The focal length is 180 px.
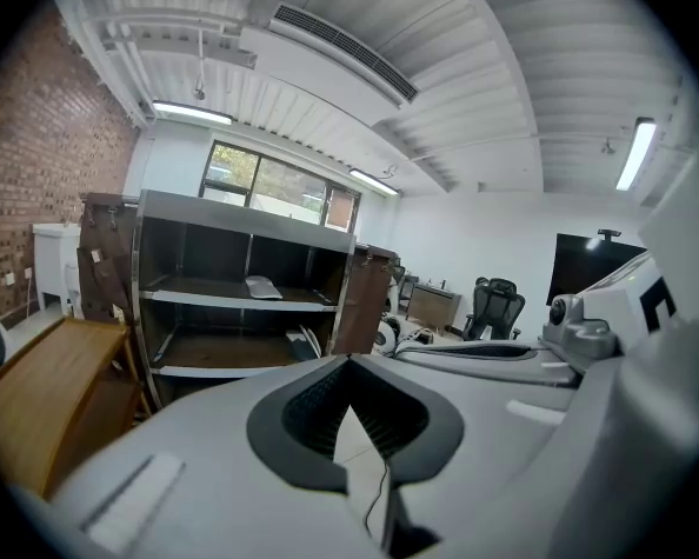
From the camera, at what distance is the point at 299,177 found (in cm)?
346.4

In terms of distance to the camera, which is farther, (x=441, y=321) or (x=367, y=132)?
(x=441, y=321)

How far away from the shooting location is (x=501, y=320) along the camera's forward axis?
4.710ft

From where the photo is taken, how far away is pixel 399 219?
4264 millimetres

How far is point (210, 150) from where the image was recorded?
2.167 m

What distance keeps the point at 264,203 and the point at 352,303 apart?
3.355 m

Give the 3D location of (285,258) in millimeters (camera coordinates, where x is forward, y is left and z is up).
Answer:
(994, 375, 123)

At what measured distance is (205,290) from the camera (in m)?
0.543

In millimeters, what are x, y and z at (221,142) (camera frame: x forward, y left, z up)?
(2363, 2422, 2576)

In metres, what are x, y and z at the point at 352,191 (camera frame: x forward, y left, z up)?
(4.241, -0.084, 2.266)

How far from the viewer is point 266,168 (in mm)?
3014

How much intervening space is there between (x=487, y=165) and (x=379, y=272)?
3.117 meters

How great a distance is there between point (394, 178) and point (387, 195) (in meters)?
1.041

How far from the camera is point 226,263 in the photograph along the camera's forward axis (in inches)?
32.48

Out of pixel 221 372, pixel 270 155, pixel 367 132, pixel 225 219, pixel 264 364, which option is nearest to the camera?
pixel 225 219

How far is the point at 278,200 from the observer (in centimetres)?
333.7

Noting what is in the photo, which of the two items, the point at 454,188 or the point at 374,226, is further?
the point at 374,226

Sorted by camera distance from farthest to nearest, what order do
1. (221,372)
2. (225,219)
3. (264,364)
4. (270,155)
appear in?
(270,155) > (264,364) > (221,372) > (225,219)

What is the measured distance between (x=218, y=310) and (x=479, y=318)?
88.08 inches

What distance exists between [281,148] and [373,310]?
357.4 cm

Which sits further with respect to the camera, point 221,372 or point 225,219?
point 221,372

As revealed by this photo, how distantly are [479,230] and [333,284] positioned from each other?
11.067ft

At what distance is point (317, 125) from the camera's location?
7.422 feet
